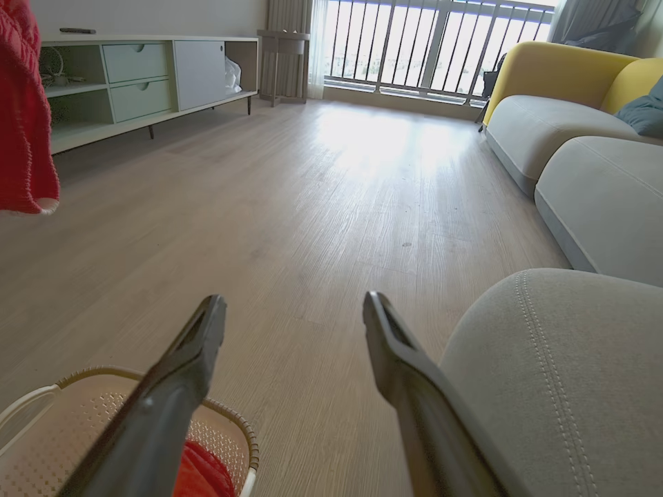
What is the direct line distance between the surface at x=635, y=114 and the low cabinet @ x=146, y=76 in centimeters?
About 203 cm.
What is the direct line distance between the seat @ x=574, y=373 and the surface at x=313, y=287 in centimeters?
About 62 cm.
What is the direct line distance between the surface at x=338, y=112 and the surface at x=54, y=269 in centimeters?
About 237 cm.
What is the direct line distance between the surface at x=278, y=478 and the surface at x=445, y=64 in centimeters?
About 338 cm.
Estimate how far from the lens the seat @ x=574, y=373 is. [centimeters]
About 32 cm.
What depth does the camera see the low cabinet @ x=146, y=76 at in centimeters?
About 137 cm.
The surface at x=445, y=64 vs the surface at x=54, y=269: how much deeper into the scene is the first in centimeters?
About 227 cm.
